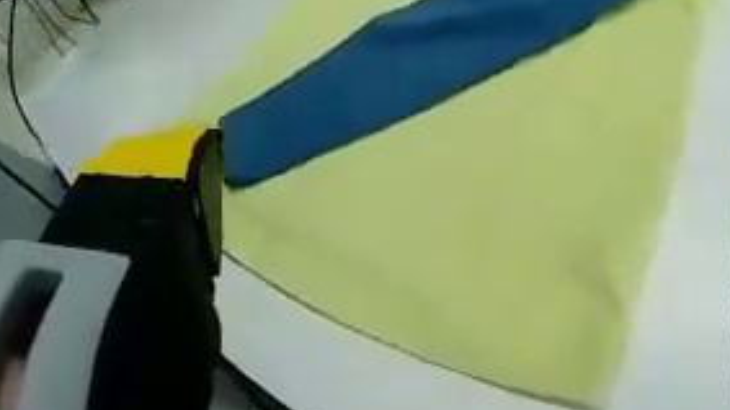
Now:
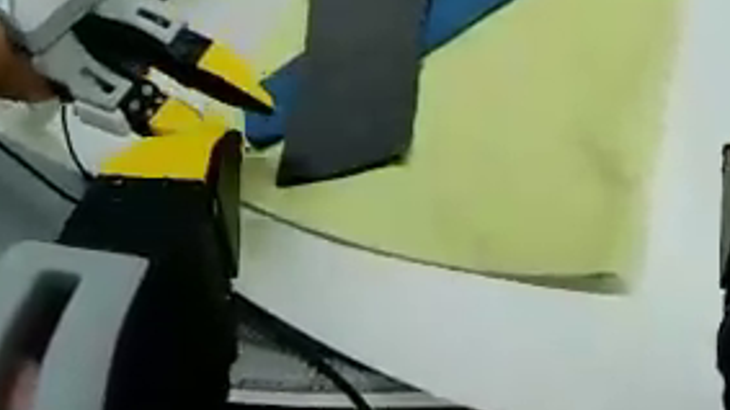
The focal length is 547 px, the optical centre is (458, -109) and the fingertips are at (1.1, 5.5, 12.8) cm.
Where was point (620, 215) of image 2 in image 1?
[603, 339]
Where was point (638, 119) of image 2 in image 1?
[629, 238]
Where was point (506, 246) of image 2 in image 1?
[487, 347]
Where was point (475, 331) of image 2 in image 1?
out of view
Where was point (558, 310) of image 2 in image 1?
out of view
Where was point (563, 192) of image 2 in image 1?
[547, 300]
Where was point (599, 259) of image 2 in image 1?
[579, 384]
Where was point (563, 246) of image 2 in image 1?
[544, 359]
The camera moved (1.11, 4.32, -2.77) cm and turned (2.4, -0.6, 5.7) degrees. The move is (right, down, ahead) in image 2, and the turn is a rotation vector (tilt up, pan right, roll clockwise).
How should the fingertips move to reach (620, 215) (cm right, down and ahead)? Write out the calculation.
In image 1: (603, 339)
Lens distortion: too large to triangulate
Depth by eye ≈ 16.0 cm
Right of the camera ≈ 5.6 cm
Down from the camera ≈ 11.3 cm
From the fingertips = (right, down, depth) − fingertips = (5.6, 11.3, 16.0) − (1.1, 5.5, 12.8) = (4.5, 5.8, 3.2) cm
Is that point where the fingertips would close? no
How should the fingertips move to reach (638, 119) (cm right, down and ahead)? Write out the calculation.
In image 1: (629, 238)
Lens distortion: too large to triangulate
Depth by eye ≈ 19.4 cm
Right of the camera ≈ 7.1 cm
Down from the camera ≈ 9.0 cm
From the fingertips = (right, down, depth) − fingertips = (7.1, 9.0, 19.4) − (1.1, 5.5, 12.8) = (6.0, 3.5, 6.6) cm
Is that point where the fingertips would close? no
